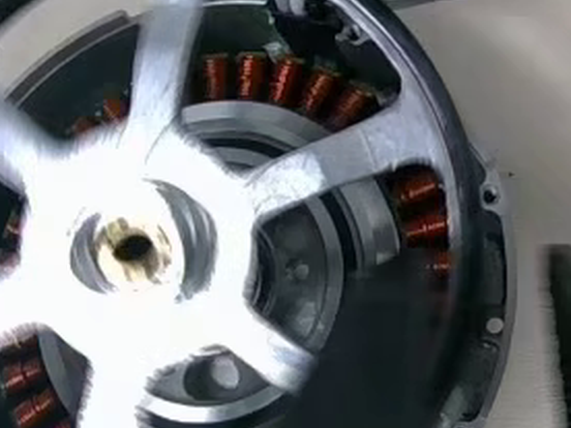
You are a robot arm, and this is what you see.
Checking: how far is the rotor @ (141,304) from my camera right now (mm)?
Around 103 mm.
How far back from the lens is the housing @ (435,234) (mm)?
Around 115 mm.
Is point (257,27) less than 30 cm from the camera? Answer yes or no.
Yes.
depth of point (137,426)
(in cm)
Around 11.0 cm.
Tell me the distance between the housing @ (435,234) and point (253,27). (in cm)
Around 4.6 cm.
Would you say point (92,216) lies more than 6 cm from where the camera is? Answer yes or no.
Yes.
